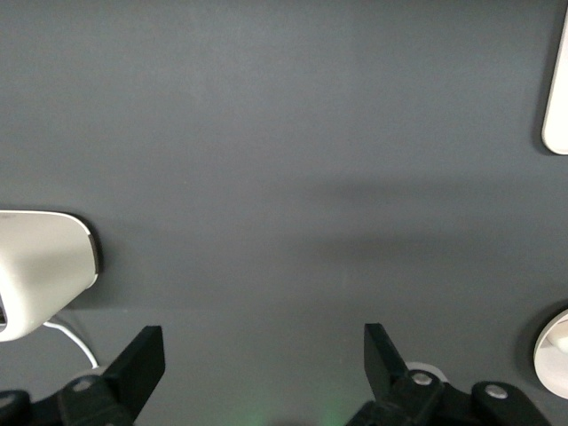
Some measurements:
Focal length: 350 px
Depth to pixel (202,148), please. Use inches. 19.9 in.
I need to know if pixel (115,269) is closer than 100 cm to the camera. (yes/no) Yes.
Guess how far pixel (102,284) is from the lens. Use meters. 0.585 m.
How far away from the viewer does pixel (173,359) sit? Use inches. 24.7 in.
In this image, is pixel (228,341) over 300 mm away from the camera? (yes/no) Yes.
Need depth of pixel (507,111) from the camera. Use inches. 18.5 in.
